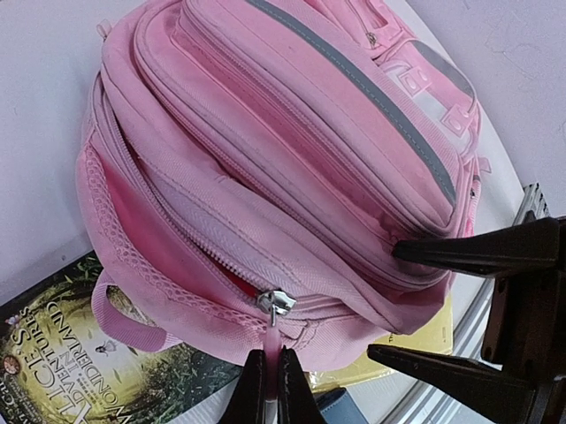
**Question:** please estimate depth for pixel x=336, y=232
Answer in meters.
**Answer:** roughly 0.125 meters

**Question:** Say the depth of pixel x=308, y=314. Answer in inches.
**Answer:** roughly 4.5 inches

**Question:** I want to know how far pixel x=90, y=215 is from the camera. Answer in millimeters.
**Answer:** roughly 112 millimeters

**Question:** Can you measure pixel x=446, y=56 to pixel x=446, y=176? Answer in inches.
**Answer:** roughly 22.3 inches

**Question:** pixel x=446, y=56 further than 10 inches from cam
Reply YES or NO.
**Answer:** YES

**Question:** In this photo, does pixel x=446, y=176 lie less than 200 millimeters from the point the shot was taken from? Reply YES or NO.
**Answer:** YES

